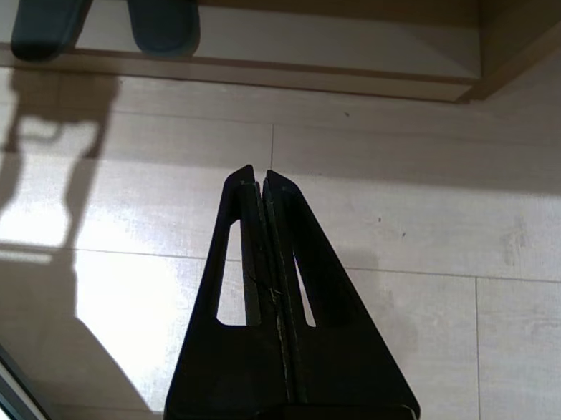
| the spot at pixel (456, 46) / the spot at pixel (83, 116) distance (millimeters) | 509 |
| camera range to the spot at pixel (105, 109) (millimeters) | 620 |
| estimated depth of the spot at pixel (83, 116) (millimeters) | 613 |
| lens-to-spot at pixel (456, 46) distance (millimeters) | 628 |
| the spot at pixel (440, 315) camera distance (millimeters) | 648 |
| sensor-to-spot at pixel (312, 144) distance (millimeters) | 658 |
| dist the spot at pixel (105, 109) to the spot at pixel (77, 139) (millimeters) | 58 |
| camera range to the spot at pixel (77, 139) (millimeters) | 608 |
